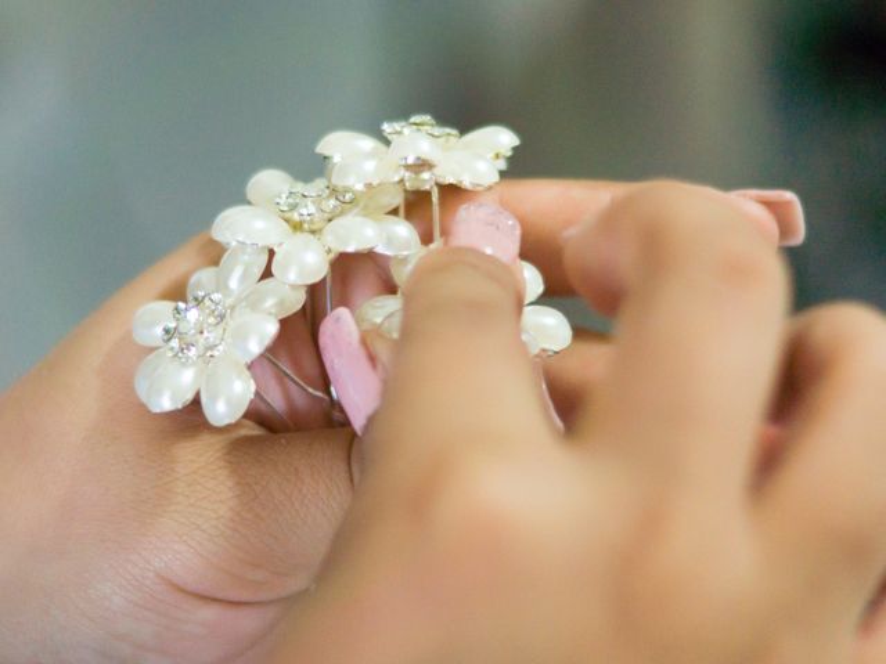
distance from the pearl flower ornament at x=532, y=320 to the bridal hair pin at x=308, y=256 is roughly 0.032 m
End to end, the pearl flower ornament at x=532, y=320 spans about 0.028 m.
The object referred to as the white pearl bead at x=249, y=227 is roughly 0.011 m long.
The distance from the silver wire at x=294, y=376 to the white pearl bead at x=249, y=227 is 0.022 m.
